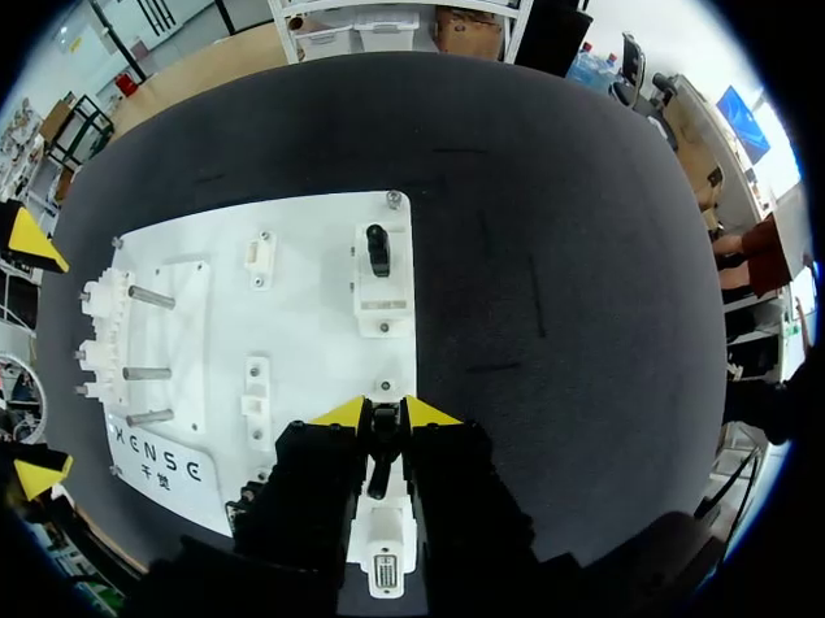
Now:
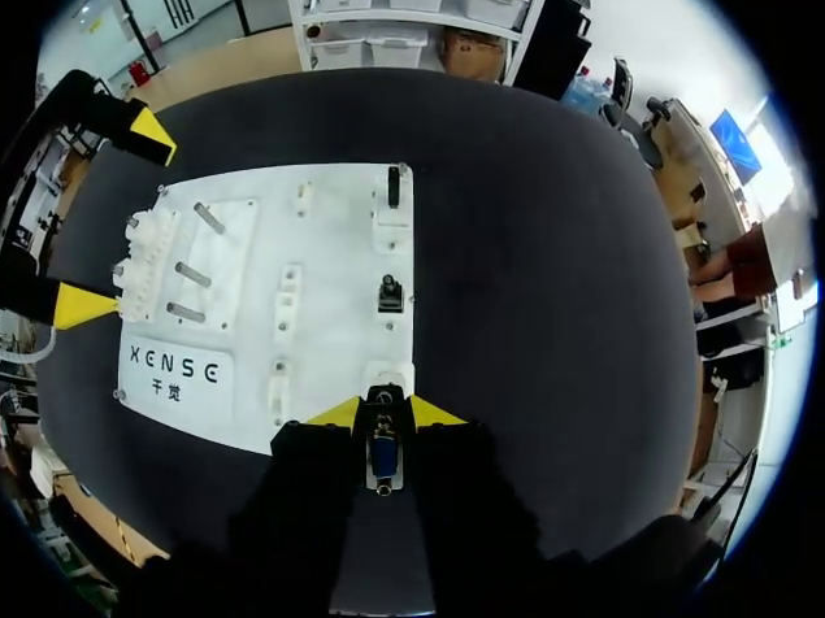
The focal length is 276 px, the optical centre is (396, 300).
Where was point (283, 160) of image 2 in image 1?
[240, 196]
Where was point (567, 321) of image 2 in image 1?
[605, 396]
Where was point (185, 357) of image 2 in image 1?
[165, 450]
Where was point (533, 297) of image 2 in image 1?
[569, 376]
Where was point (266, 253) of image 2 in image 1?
[225, 338]
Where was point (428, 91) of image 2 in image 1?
[425, 81]
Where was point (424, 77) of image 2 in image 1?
[418, 59]
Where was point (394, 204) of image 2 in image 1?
[381, 275]
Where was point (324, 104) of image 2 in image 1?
[291, 110]
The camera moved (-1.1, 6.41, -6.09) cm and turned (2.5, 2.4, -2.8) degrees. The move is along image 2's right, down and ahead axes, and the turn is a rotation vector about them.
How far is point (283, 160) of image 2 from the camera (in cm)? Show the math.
Same point in image 1: (240, 196)
Lens distortion: too large to triangulate
Depth by eye ≈ 23.9 cm
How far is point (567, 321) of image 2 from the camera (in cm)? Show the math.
Same point in image 1: (605, 396)
Lens distortion: too large to triangulate
Depth by eye ≈ 21.0 cm
